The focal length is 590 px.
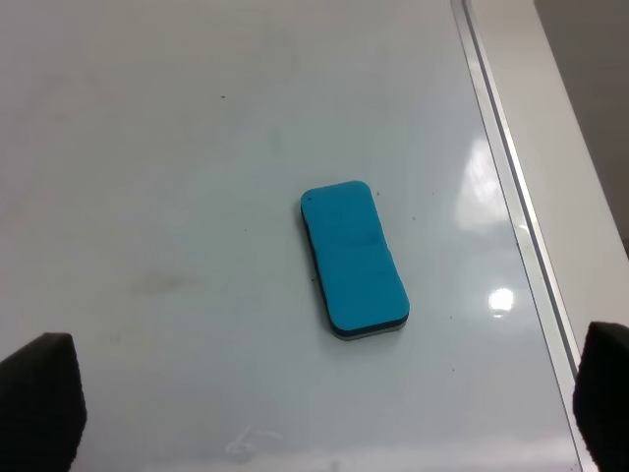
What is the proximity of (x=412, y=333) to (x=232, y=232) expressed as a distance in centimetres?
14.2

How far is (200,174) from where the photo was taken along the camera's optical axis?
44.5cm

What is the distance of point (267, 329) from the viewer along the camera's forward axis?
37.3cm

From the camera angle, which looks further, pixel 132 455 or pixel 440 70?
pixel 440 70

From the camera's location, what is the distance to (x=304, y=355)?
36.2 centimetres

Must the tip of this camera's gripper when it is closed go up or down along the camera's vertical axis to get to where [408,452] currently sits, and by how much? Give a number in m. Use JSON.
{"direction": "down", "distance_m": 0.086}

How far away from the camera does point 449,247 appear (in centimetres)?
40.7

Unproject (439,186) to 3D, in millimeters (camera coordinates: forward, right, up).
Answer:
(438, 94, 39)

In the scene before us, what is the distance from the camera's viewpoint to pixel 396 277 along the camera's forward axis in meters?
0.37

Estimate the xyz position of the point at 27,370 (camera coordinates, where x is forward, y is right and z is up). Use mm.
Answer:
(99, -47, -22)

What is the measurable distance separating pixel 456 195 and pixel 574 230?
0.08 m

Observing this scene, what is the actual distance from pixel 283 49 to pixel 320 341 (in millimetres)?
282

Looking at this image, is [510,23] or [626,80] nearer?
[510,23]

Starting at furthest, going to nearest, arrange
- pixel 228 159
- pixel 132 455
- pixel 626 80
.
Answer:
1. pixel 626 80
2. pixel 228 159
3. pixel 132 455

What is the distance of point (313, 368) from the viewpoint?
35.8 cm

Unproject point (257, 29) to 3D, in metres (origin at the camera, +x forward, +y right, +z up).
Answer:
(0.543, -0.050, 0.192)

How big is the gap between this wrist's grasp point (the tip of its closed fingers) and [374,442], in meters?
0.23

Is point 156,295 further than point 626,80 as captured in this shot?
No

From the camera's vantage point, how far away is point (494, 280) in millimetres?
390

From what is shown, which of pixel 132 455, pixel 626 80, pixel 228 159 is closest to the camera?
pixel 132 455

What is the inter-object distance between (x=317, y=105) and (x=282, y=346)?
214 mm

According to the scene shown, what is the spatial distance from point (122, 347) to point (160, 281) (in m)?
0.05

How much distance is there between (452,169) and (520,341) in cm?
14.3

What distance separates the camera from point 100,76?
50.6cm

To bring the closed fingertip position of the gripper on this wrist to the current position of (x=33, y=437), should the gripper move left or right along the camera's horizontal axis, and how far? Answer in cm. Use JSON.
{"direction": "left", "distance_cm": 5.1}

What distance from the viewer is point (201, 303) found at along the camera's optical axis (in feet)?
1.26

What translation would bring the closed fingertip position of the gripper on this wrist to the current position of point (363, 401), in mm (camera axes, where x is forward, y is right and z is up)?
(225, 25, -63)
